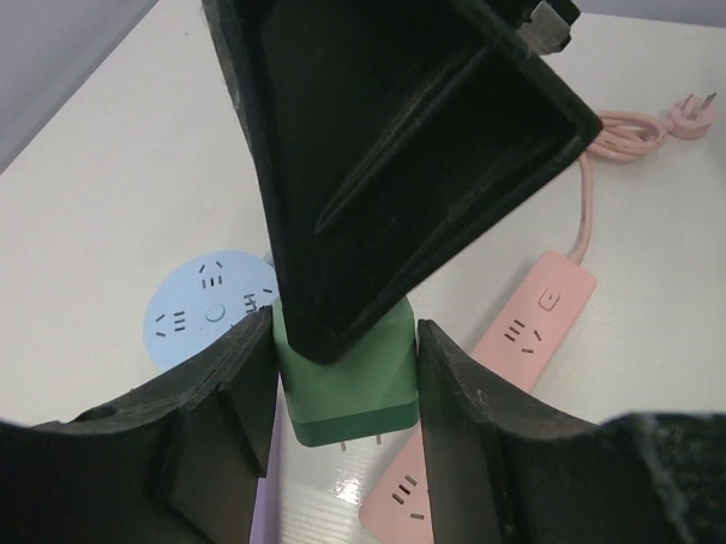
Give the depth of the point at (190, 181) relative to the camera. (in centimeters)
I'd estimate 44.9 centimeters.
What's the range from the camera to the point at (593, 131), in centimeters?
About 7.9 centimeters from the camera.
Can you estimate how far the point at (119, 411) is from the point at (23, 323), in centimeters?
About 39.7 centimeters, straight-line.
How far is the point at (23, 323) from me, looking through this camera, in centimeters?
38.6 centimeters or so.
